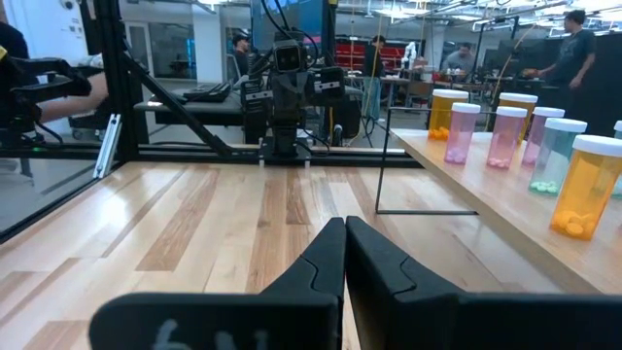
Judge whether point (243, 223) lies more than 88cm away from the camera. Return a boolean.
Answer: false
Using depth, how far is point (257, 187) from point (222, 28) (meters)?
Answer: 4.454
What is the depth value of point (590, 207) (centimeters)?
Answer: 19.1
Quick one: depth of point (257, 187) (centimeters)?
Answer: 62.4
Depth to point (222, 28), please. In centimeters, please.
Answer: 437.3
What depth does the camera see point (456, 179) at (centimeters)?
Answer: 29.2
